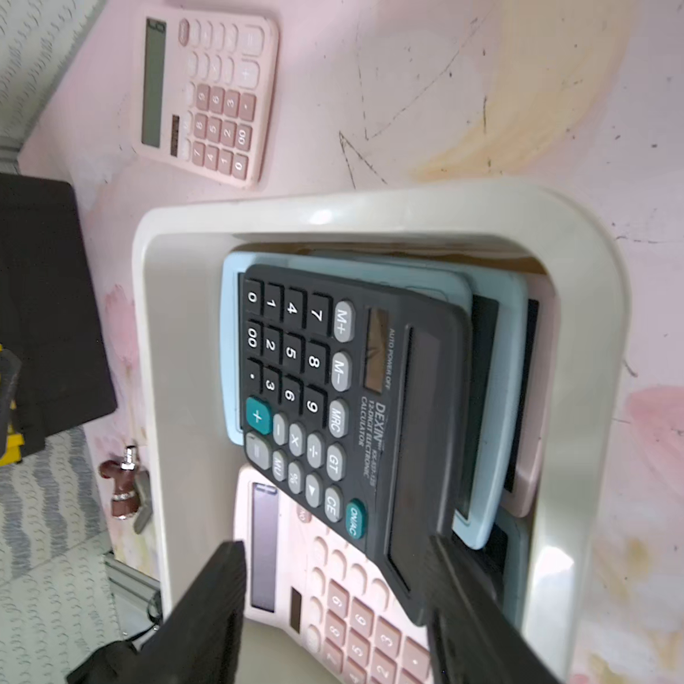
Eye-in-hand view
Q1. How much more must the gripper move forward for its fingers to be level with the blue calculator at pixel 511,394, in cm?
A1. About 6.8 cm along the axis.

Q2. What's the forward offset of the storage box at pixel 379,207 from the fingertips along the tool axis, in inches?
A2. 2.2 in from the fingertips.

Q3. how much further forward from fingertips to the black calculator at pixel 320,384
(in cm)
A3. I'd say 9.7 cm.

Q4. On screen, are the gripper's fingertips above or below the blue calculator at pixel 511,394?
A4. In the picture, the gripper's fingertips are below the blue calculator at pixel 511,394.

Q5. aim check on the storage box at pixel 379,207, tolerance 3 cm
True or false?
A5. false

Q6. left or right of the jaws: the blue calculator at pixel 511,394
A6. It's right for the blue calculator at pixel 511,394.

